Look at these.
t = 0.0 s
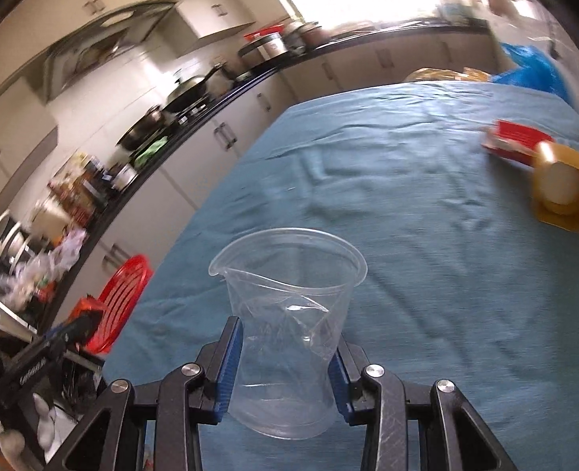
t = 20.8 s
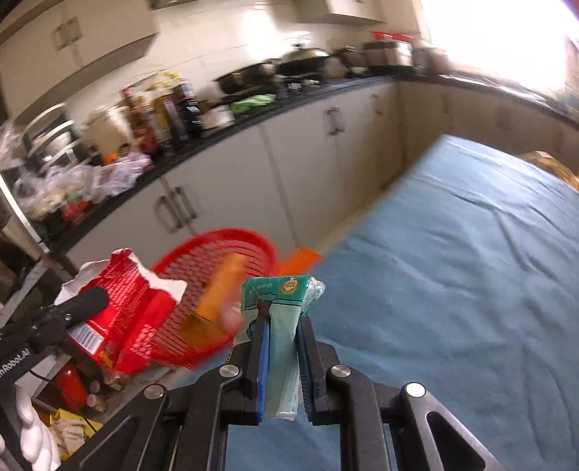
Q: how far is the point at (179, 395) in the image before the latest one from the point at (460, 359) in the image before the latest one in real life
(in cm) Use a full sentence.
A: The distance separating the point at (460, 359) in the image before the latest one and the point at (179, 395) in the image before the latest one is roughly 14.7 centimetres.
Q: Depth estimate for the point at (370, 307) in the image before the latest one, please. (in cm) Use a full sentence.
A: The camera's distance to the point at (370, 307) in the image before the latest one comes out to 15.8 centimetres.
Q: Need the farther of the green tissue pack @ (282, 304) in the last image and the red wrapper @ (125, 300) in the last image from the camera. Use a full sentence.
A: Out of the green tissue pack @ (282, 304) in the last image and the red wrapper @ (125, 300) in the last image, the one further from the camera is the red wrapper.
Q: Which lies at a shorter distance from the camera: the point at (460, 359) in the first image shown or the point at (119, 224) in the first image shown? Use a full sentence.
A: Out of the point at (460, 359) in the first image shown and the point at (119, 224) in the first image shown, closest to the camera is the point at (460, 359) in the first image shown.
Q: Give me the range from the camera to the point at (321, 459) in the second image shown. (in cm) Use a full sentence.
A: The camera sees the point at (321, 459) in the second image shown at a depth of 11.2 centimetres.
